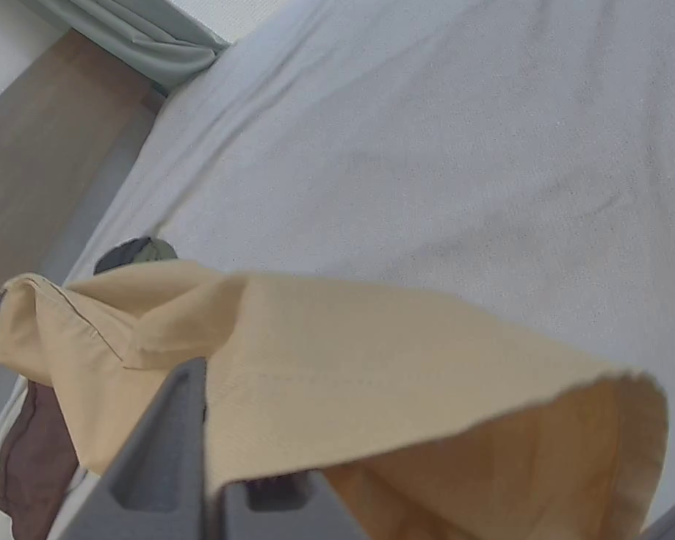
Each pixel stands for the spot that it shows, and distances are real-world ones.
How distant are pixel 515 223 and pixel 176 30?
123.8cm

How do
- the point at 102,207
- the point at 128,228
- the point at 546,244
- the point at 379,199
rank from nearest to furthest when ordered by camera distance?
the point at 546,244, the point at 379,199, the point at 128,228, the point at 102,207

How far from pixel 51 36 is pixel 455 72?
54.59 inches

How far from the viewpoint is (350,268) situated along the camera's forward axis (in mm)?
339

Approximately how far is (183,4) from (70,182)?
2.406 ft

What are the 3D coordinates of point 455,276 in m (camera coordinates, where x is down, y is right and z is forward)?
(0.006, 0.082, 0.276)

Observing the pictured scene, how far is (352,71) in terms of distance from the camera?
49.4 cm

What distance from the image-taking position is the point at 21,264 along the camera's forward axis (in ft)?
2.537

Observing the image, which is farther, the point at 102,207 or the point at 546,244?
the point at 102,207

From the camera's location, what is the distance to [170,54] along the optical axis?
3.410 feet

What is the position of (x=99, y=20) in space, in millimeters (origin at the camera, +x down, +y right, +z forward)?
(-802, -746, 890)

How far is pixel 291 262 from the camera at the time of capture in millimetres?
387

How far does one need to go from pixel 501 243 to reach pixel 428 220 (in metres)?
0.065

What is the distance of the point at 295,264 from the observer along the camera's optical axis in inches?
15.03

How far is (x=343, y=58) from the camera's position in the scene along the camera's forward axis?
532 millimetres

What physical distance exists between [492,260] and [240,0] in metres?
1.222

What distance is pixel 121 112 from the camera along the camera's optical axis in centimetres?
109.1

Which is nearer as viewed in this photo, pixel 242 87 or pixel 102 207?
pixel 242 87

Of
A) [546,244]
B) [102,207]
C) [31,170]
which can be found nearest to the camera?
[546,244]

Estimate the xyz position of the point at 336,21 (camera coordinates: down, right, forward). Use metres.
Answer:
(-0.452, 0.023, 0.625)

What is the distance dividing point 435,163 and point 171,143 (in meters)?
0.781

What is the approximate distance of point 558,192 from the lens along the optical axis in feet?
0.825

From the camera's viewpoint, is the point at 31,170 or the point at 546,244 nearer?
the point at 546,244
